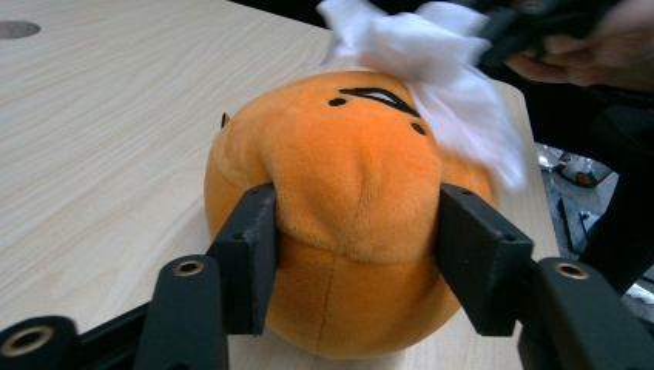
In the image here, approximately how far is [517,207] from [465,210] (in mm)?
206

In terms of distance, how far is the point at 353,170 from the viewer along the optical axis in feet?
0.288

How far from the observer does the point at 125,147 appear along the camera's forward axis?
0.230m

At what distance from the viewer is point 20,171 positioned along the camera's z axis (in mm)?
200

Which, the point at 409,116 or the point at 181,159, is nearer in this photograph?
the point at 409,116

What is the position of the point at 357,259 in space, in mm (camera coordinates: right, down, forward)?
(8, 19, 86)

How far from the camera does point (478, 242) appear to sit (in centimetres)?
7.4

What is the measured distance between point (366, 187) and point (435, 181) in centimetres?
2.1

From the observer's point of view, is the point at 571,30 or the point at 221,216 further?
the point at 571,30

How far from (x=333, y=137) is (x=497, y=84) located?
16.29 inches

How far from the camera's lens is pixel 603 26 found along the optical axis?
0.168 metres

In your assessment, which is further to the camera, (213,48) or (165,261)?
(213,48)

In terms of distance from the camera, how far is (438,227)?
0.094 meters

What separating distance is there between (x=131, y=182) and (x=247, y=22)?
311 millimetres

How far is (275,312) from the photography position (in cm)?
9.7

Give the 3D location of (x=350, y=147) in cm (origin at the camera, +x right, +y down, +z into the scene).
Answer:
(0.6, -1.0, 9.0)

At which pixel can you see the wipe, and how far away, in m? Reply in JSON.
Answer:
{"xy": [448, 70], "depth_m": 0.124}

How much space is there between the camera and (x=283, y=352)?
0.497 ft
